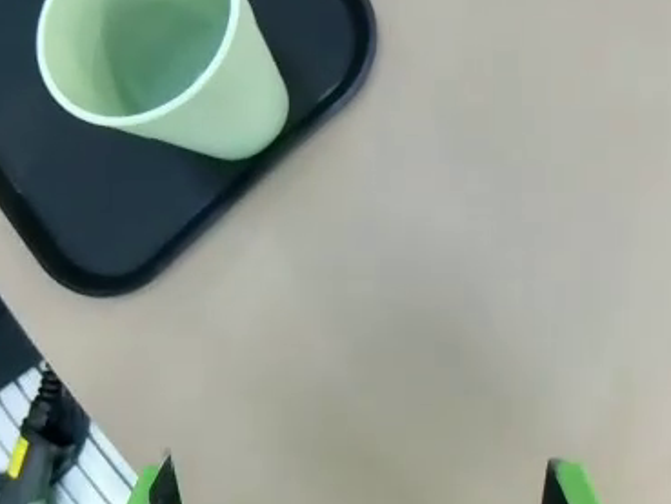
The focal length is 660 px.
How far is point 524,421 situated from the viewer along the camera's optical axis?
0.38 meters

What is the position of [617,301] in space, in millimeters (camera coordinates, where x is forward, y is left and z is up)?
(372, -169, -28)

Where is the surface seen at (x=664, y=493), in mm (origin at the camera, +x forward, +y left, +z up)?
(366, -211, -152)

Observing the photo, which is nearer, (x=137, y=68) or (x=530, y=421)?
(x=137, y=68)

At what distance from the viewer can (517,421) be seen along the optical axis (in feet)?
1.24

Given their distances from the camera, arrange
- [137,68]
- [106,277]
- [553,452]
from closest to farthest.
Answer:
1. [137,68]
2. [553,452]
3. [106,277]

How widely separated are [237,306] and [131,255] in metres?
0.08

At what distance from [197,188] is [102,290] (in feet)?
0.28

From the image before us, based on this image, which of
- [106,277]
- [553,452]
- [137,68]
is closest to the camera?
[137,68]

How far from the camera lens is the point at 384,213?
38.8 centimetres

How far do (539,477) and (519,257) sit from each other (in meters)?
0.14

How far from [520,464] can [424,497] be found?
0.06 meters

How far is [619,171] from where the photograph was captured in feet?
1.23

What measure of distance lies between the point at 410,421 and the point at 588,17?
0.898ft

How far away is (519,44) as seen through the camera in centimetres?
38.1

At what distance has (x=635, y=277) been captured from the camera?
1.218ft

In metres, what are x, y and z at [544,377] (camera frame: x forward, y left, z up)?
(0.376, -0.125, -0.074)

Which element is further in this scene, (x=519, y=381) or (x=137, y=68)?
(x=519, y=381)

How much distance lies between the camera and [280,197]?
1.295 feet

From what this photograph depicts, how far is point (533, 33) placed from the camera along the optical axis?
14.96 inches

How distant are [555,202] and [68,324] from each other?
31.7 centimetres

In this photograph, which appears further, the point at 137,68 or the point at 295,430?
the point at 295,430

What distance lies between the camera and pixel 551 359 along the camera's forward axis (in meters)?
0.38
